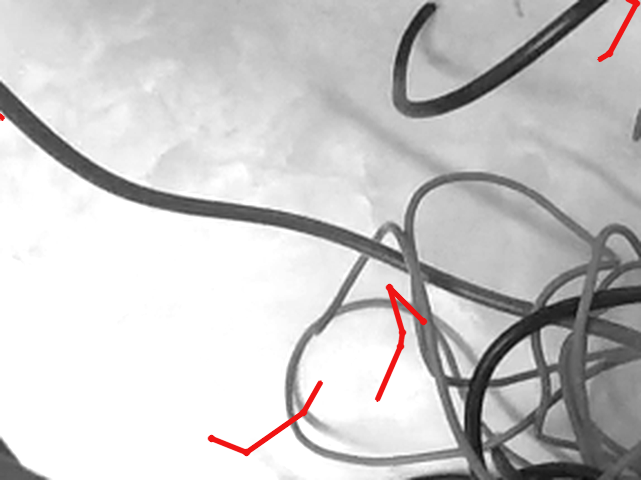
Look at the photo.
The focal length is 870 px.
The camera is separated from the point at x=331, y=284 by 8.5 inches.
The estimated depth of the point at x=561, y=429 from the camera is 7.5 inches.
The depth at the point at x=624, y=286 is 7.6 inches.
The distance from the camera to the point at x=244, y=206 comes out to 9.0 inches.
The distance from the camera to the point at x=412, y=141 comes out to 8.7 inches.
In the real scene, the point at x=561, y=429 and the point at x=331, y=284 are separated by 2.6 inches, point to point.
